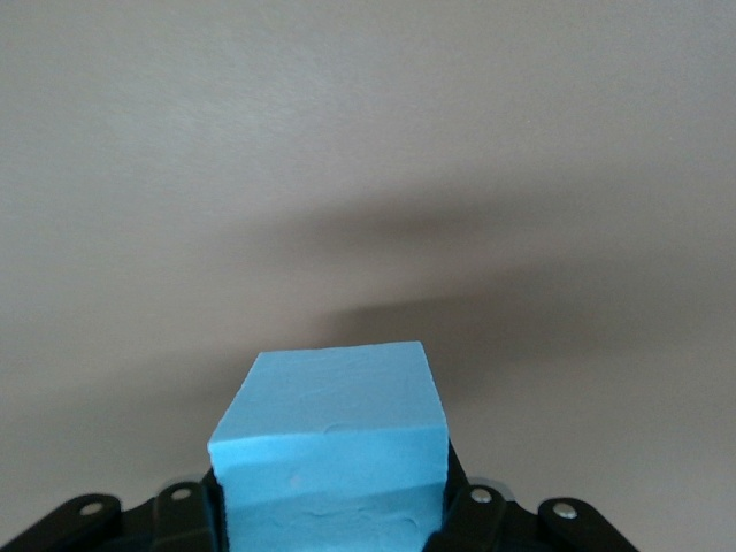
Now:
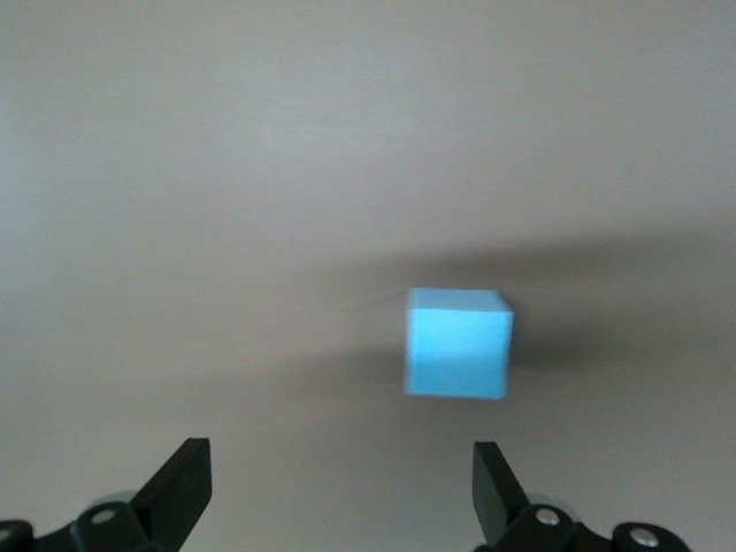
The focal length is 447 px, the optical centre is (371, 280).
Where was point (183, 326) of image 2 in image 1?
[79, 402]
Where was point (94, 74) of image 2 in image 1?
out of view
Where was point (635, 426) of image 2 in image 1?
[649, 417]
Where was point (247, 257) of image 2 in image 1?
[147, 301]
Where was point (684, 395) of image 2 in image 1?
[700, 374]
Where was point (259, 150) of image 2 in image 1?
[132, 156]
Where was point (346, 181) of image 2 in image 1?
[261, 182]
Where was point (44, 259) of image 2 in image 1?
out of view
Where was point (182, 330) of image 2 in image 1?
[79, 408]
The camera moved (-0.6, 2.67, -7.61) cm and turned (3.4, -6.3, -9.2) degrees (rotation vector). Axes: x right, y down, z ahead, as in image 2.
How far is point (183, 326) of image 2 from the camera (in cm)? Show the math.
Same point in image 1: (79, 402)
Lens distortion: small
With the camera's turn undone = (79, 402) rotated by (-3.4, 6.3, 9.2) degrees = (124, 380)
Disparity in x = 124 − 183 = -59 px
Pixels from centre = 124 − 371 = -247 px
Depth = (focal length × move right − pixels from centre × move ahead) / disparity = (447 × (-0.6) − (-247) × (-7.61)) / (-59) = (-268.2 − 1879.67) / (-59) = -2147.87 / (-59) = 36.4 cm
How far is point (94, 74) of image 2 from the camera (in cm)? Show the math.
Same point in image 1: out of view, so can't triangulate
Depth by eye ≈ 31.7 cm
